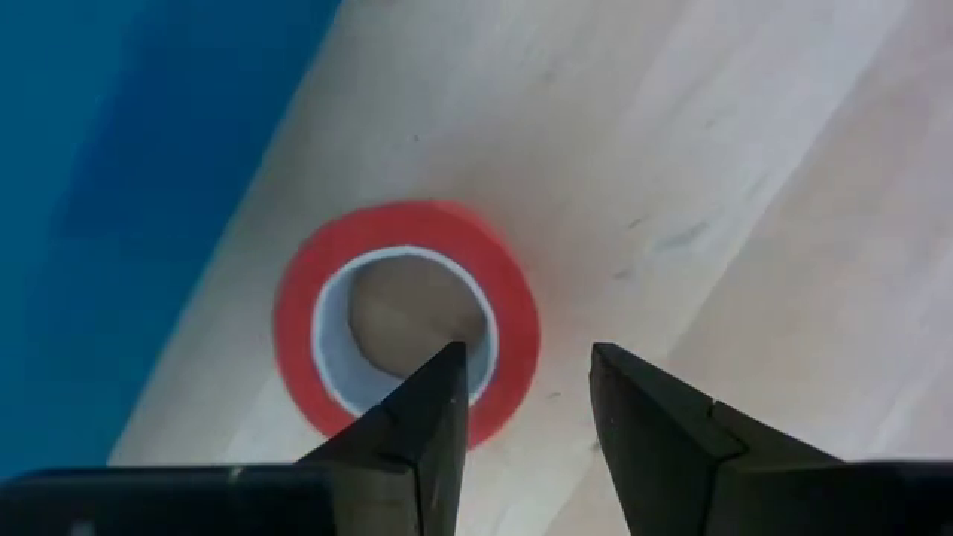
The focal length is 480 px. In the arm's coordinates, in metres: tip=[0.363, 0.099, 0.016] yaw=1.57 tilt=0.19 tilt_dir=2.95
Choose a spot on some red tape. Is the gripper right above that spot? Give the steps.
Red tape: pixel (405, 323)
Where the gripper would land: (525, 357)
Offset right in the image: about -0.030 m
Offset up in the image: about 0.002 m
Image right, in the arm's axes = (cos(yaw), sin(yaw)) = (cos(1.57), sin(1.57)) = (0.001, 1.000)
Image up, in the arm's axes = (-sin(yaw), cos(yaw)) = (-1.000, 0.001)
Move = offset right * image right + offset up * image up = -0.030 * (0.001, 1.000) + 0.002 * (-1.000, 0.001) = (-0.002, -0.030) m
New position = tip + move = (0.363, 0.099) + (-0.002, -0.030) = (0.361, 0.069) m
Length of the move = sqrt((-0.002)^2 + (-0.030)^2) = 0.030 m
Lined up (within 0.02 m)? 0.030 >= 0.02, so no
